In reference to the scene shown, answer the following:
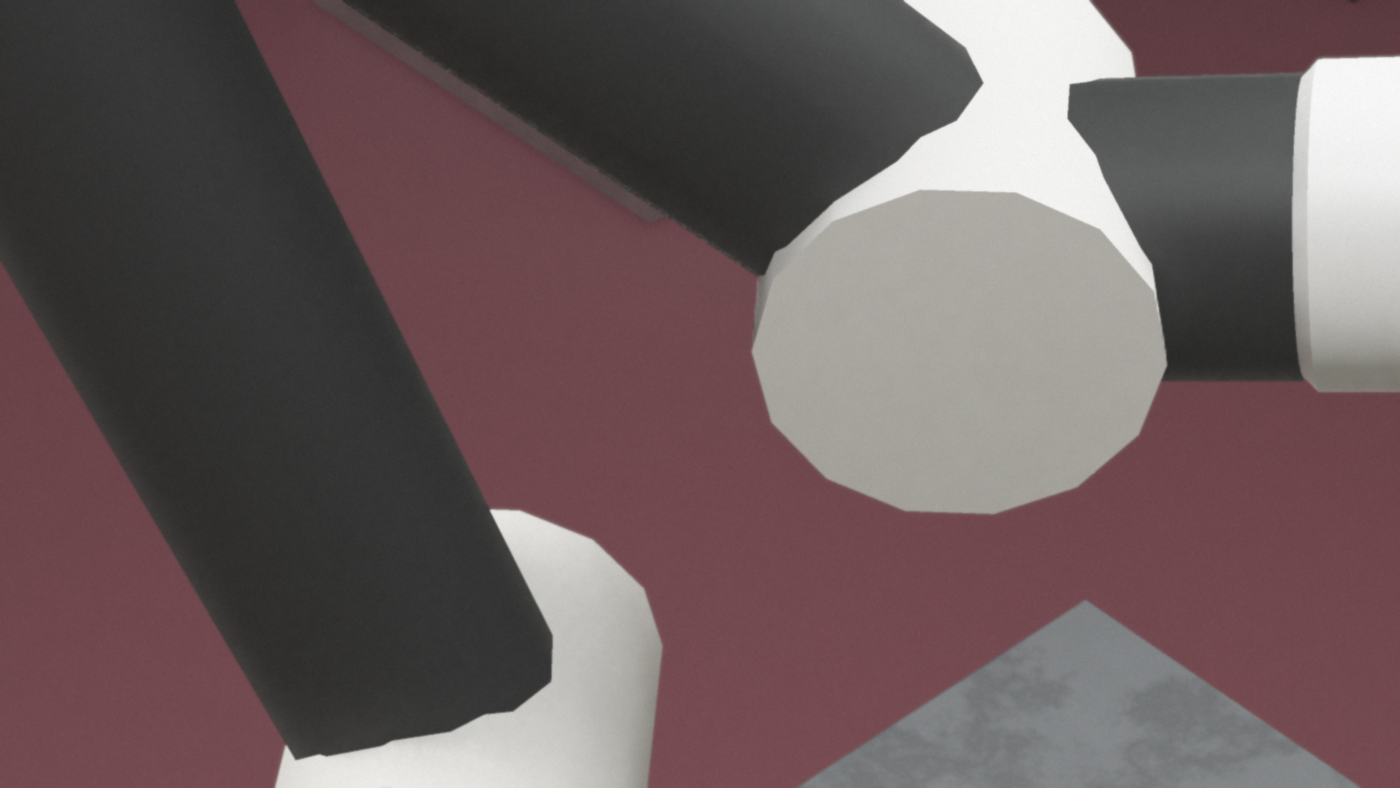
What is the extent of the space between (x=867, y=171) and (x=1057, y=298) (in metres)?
0.04

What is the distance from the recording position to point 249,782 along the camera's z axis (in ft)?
6.25

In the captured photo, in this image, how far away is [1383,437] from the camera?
86.15 inches

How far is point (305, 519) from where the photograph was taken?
0.57 meters

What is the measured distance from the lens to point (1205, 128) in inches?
22.41

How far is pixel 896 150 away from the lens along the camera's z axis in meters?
0.56

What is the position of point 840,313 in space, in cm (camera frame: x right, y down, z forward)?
(2.7, -1.5, 56.8)

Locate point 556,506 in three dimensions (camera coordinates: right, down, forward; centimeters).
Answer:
(-10.3, 8.1, 212.3)

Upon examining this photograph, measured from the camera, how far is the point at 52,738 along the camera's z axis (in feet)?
6.35

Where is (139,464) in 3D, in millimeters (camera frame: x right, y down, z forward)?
(-107, 14, 566)

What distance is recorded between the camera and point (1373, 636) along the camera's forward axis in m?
2.02

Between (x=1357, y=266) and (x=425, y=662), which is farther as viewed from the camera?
(x=425, y=662)

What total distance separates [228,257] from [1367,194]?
0.694 feet

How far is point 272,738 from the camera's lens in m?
1.94

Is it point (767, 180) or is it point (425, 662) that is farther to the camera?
point (425, 662)

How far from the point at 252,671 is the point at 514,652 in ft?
0.18

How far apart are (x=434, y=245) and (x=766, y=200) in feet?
6.02

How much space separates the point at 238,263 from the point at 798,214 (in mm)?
106

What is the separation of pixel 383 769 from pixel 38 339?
174.6 centimetres

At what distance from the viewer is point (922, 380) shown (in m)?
0.58
